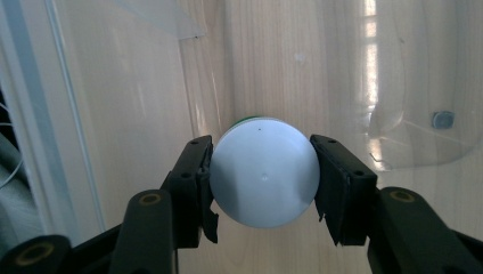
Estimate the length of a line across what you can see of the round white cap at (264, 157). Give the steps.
Real size: about 3.9 cm
Edge pixels: (264, 118), (264, 227)
Apparent size = 227 - 118 = 109 px
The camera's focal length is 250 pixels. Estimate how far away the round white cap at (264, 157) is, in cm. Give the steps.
Depth = focal length * real size / apparent size = 250 * 3.9 / 109 = 8.9 cm
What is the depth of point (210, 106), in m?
0.15
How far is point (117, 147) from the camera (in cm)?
15.8
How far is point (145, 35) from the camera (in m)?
0.14
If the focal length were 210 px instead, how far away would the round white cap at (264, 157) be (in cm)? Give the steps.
Depth = focal length * real size / apparent size = 210 * 3.9 / 109 = 7.5 cm
